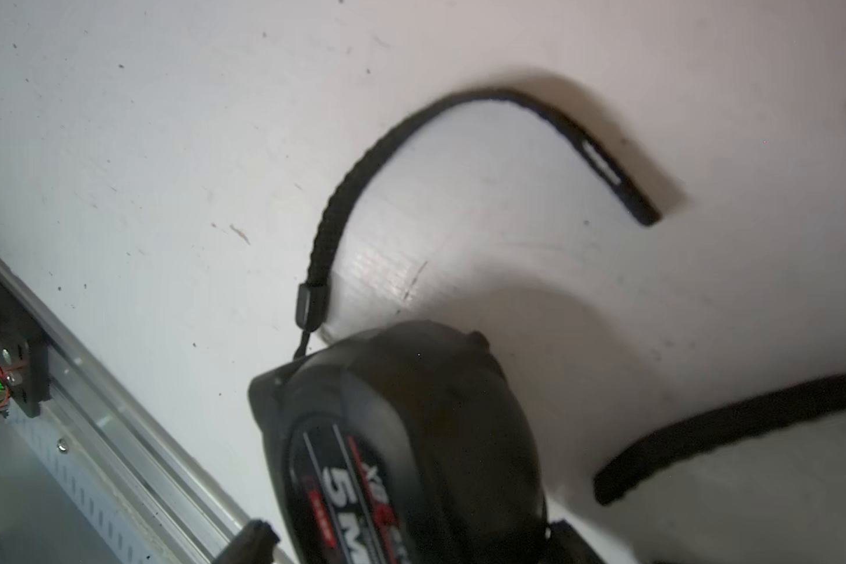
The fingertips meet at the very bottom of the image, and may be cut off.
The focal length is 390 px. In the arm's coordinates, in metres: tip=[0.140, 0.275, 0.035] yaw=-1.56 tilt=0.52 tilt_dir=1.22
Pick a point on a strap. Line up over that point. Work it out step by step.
Strap: pixel (312, 302)
Spot straight below the gripper: (402, 543)
Error right in the picture ≈ -0.045 m
Error up in the picture ≈ 0.045 m
Picture right, in the arm's axes = (cos(yaw), sin(yaw)) = (cos(-1.56), sin(-1.56)) = (0.011, -1.000)
Picture up, in the arm's axes = (-sin(yaw), cos(yaw)) = (1.000, 0.011)
Move = error right × picture right + error up × picture up = -0.045 × (0.011, -1.000) + 0.045 × (1.000, 0.011) = (0.045, 0.045) m
New position = tip + move = (0.140, 0.275) + (0.045, 0.045) = (0.185, 0.320) m
Length of the move = √(0.045² + 0.045²) = 0.064 m
Lined up before the move (within 0.02 m)? 0.064 ≥ 0.02, so no
